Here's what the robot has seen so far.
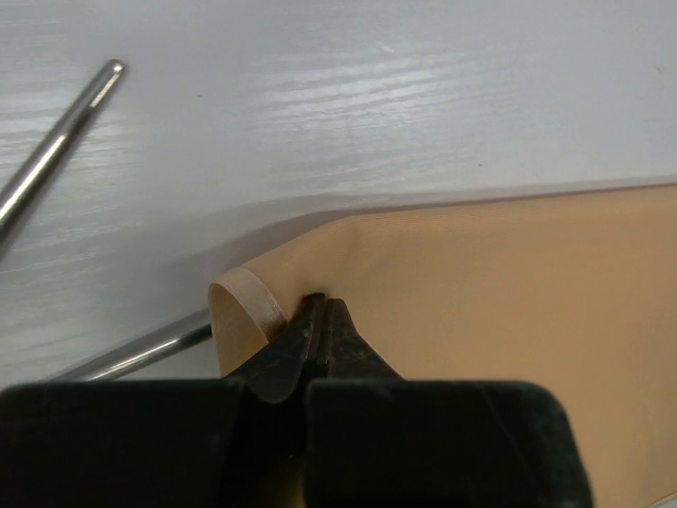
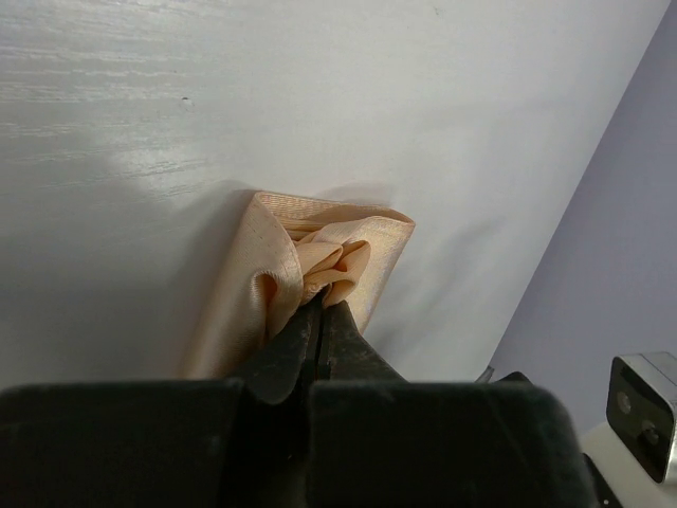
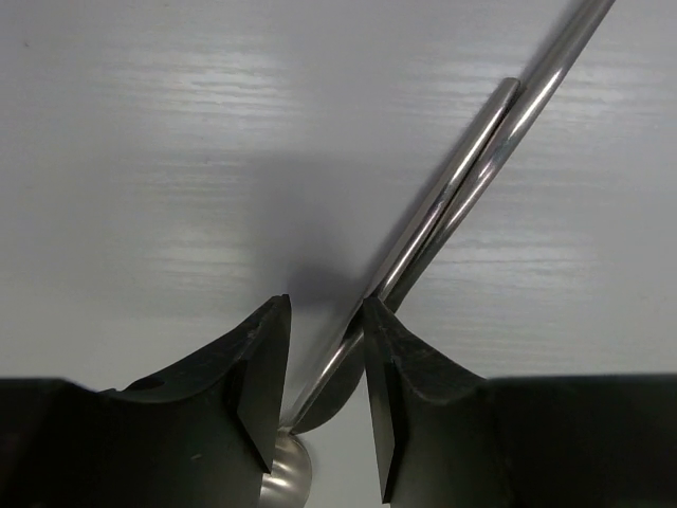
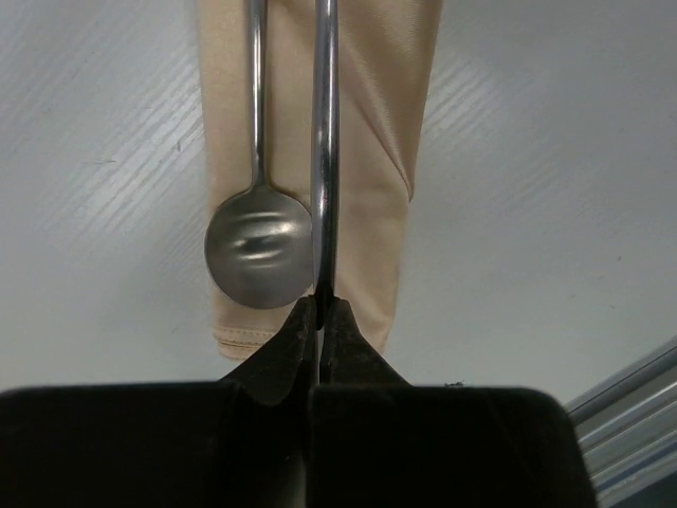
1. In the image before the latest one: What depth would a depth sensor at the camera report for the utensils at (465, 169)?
roughly 13.8 centimeters
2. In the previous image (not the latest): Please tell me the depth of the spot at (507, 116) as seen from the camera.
roughly 13.1 centimeters
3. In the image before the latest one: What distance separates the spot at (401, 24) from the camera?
roughly 12.1 centimeters
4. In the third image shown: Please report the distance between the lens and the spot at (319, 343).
roughly 16.3 centimeters
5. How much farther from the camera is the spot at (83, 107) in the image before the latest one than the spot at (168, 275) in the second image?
2.1 centimeters
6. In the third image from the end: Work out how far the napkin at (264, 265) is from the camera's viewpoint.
roughly 11.2 centimeters
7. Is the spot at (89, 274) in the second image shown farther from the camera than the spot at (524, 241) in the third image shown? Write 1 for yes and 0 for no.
0
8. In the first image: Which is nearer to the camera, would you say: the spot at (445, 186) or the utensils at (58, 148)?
the utensils at (58, 148)
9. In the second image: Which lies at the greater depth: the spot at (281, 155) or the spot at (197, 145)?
the spot at (281, 155)
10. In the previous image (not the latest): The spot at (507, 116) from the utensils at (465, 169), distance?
roughly 2.0 centimeters
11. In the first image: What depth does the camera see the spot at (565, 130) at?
roughly 16.5 centimeters
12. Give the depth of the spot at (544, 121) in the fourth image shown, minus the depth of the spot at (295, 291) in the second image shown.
6.3 centimeters
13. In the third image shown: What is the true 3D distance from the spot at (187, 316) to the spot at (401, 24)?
roughly 12.5 centimeters
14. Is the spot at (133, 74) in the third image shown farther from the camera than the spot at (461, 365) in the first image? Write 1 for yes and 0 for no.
0
